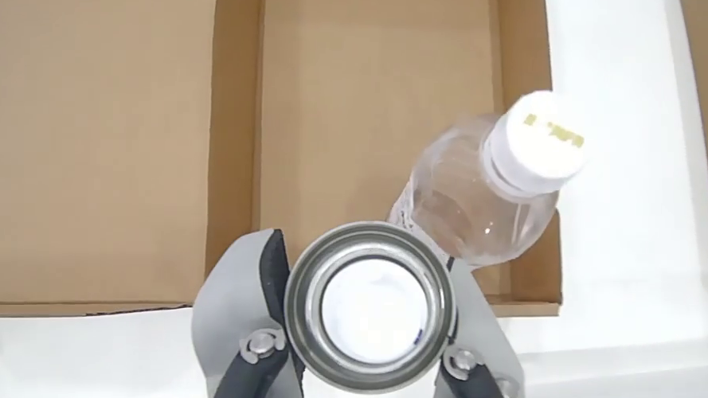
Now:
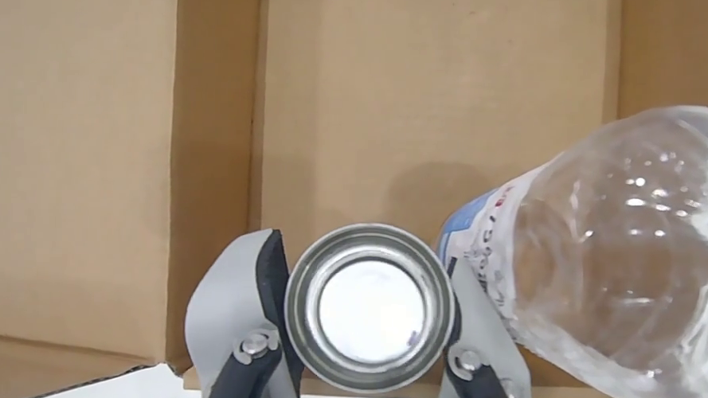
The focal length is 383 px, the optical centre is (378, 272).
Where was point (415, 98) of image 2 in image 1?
[367, 135]
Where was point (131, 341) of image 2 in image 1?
[179, 292]
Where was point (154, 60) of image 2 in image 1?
[196, 110]
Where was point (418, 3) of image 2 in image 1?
[365, 73]
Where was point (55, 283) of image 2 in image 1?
[121, 258]
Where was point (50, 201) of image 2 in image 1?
[119, 202]
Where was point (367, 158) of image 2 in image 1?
[336, 176]
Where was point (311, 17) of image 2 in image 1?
[293, 83]
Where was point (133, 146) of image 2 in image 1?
[182, 164]
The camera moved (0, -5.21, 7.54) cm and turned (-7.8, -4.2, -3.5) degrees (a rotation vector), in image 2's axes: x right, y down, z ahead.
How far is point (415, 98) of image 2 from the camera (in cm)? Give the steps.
Match in image 1: (367, 135)
Lens distortion: small
Corrected for the turn = (367, 135) rotated by (7.8, 4.2, 3.5) degrees = (406, 73)
Disparity in y = 73 - 98 = -25 px
Pixels from centre = 73 - 272 = -199 px
Depth = (focal length * move down - pixels from centre * move ahead) / disparity = (383 * (-5.21) - (-199) * 7.54) / (-25) = (-1995.43 - (-1500.46)) / (-25) = -494.97 / (-25) = 19.8 cm
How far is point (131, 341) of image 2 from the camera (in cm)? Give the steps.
Match in image 1: (179, 292)
Lens distortion: small
Corrected for the turn = (179, 292) rotated by (7.8, 4.2, 3.5) degrees = (213, 229)
Disparity in y = 229 - 341 = -112 px
Pixels from centre = 229 - 272 = -43 px
Depth = (focal length * move down - pixels from centre * move ahead) / disparity = (383 * (-5.21) - (-43) * 7.54) / (-112) = (-1995.43 - (-324.22)) / (-112) = -1671.21 / (-112) = 14.9 cm
